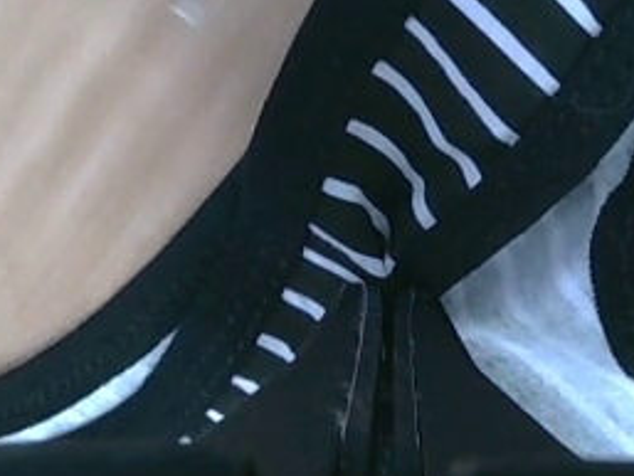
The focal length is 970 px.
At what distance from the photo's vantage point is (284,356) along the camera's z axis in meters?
0.161

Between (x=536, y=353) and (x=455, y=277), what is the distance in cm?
1.8

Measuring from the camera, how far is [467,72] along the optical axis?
5.19 inches

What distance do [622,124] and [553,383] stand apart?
0.043 meters

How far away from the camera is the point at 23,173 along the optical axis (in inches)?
6.54

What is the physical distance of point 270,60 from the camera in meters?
0.144

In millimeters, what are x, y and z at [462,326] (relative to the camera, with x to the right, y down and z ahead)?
(23, 14, 148)

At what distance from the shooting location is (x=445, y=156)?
13.8 centimetres

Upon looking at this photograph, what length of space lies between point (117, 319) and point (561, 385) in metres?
0.075

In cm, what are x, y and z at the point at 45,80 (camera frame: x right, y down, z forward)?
(-4.3, -2.5, 15.8)

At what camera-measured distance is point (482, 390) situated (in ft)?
0.324

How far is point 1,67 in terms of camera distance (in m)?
0.159

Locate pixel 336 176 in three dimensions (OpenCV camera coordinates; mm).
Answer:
(3, -9, 145)

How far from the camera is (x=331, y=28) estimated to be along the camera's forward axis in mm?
136

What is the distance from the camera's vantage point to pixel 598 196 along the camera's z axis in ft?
0.436
